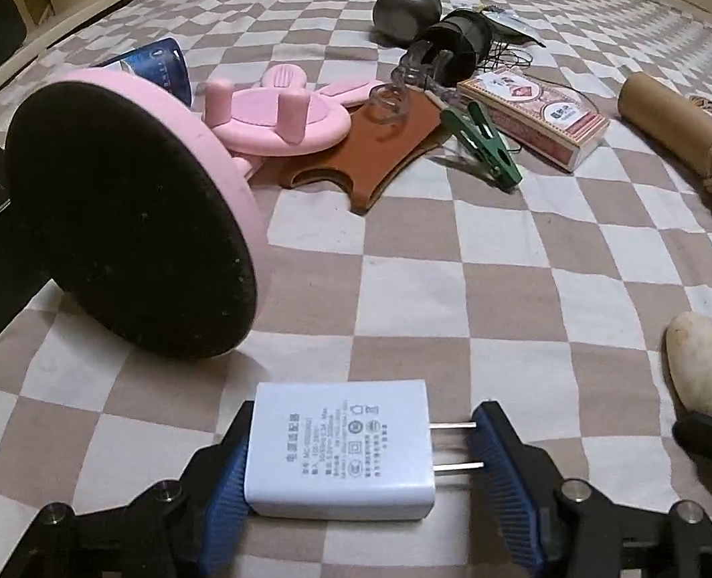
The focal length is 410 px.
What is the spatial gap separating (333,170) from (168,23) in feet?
1.065

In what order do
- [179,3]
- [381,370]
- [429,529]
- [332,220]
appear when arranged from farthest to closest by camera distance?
[179,3] → [332,220] → [381,370] → [429,529]

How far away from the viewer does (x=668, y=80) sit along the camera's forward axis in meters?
0.292

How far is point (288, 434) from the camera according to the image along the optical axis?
9.6 cm

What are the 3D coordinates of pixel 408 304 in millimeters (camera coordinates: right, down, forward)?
(19, 5, 147)

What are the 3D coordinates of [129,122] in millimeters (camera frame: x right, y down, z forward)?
(-46, -34, 69)

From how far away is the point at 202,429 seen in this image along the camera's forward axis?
11.2 centimetres

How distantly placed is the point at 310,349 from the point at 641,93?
0.907ft

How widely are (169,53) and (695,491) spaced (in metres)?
0.317

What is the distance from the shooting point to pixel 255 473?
0.089 meters

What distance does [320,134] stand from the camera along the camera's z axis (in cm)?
17.3

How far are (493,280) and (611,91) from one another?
250 mm

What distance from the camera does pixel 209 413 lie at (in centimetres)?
11.6

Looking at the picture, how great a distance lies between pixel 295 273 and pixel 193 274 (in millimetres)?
60

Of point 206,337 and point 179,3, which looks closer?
point 206,337

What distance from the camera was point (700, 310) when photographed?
14.2 cm

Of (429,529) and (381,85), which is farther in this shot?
(381,85)

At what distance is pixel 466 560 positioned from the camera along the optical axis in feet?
0.299

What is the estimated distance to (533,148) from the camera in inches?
8.50

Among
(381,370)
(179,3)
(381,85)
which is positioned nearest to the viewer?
(381,370)

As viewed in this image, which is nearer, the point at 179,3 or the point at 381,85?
the point at 381,85

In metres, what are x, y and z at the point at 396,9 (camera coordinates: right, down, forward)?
(0.030, -0.220, 0.267)

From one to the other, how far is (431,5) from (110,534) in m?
0.360
